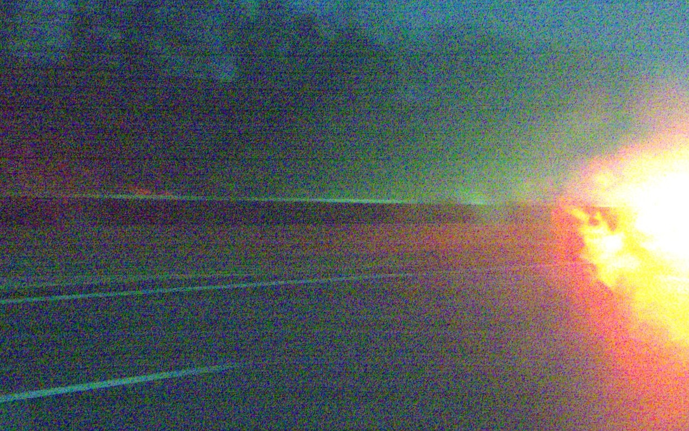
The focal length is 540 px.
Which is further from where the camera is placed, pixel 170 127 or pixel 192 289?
pixel 170 127

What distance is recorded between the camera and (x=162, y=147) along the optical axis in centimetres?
3580

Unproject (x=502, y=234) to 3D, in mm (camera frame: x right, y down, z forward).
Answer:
(4101, 474, 14084)

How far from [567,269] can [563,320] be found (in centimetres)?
507

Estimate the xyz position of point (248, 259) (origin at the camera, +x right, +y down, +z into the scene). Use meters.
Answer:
(-1.86, 0.81, 10.33)

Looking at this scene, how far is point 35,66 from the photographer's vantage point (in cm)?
4459

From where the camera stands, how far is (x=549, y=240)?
49.1 feet

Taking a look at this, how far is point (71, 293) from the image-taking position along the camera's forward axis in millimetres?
7629

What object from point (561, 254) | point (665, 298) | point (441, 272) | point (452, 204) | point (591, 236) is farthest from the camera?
point (561, 254)

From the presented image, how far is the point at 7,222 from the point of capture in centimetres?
850

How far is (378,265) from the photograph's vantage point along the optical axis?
11.8 m

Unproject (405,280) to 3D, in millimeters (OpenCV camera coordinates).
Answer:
(1052, 1081, 9357)

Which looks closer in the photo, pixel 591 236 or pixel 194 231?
pixel 194 231

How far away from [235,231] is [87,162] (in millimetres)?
26472

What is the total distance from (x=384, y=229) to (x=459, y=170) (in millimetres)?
38698

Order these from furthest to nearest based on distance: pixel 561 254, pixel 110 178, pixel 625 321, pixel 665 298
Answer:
pixel 110 178, pixel 561 254, pixel 625 321, pixel 665 298

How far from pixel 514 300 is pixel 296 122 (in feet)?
122

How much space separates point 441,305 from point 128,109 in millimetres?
36711

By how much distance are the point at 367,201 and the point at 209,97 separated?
42246 mm

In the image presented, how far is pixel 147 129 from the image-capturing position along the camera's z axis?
36122 mm

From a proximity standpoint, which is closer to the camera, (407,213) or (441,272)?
(441,272)

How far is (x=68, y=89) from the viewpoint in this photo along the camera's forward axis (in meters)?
43.3

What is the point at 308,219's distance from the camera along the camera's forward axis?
11221 millimetres
